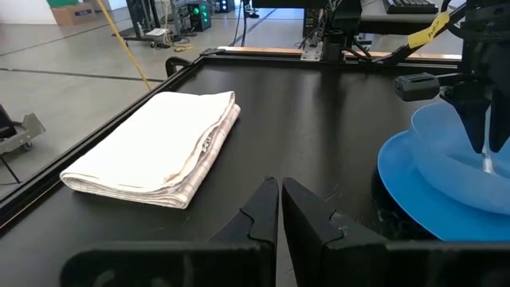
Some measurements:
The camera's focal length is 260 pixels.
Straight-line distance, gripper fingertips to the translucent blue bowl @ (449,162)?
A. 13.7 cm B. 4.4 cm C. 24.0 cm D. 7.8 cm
C.
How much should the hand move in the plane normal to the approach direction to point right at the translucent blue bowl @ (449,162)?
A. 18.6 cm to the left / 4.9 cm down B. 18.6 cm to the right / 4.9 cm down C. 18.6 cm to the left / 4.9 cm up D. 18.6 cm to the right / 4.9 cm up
B.
